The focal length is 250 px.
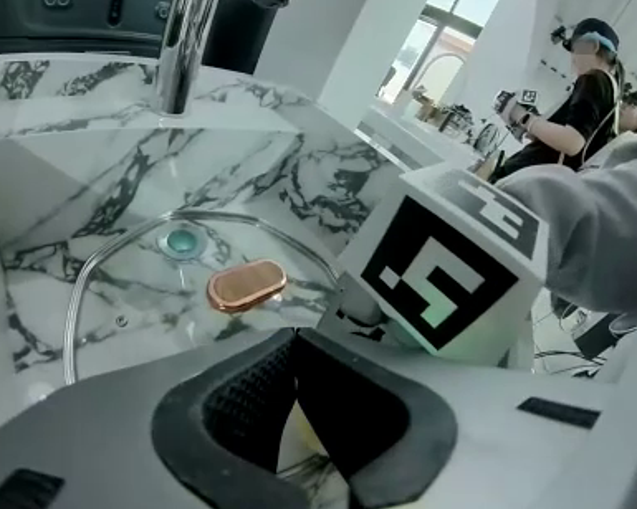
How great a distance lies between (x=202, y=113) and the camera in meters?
0.251

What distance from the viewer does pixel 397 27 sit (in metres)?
0.432

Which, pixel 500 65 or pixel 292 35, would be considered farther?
pixel 500 65

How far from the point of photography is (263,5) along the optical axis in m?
0.121

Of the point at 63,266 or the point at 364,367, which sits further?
the point at 63,266

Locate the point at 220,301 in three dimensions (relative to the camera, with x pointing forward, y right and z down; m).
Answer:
(0.187, -0.075, 0.038)

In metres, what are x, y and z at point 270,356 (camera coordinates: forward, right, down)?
(0.093, -0.018, 0.039)

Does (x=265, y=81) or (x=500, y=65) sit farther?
(x=500, y=65)

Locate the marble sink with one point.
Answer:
(45, 202)

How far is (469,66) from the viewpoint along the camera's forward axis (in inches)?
119.82

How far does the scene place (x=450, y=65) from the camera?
3173 millimetres

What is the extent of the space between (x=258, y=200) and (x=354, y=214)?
0.166 metres

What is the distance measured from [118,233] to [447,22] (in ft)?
17.208

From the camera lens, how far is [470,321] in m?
0.096

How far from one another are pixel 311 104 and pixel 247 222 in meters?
0.211

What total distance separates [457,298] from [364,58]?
1.910 feet

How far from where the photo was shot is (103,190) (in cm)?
20.2

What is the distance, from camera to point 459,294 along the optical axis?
9.6cm
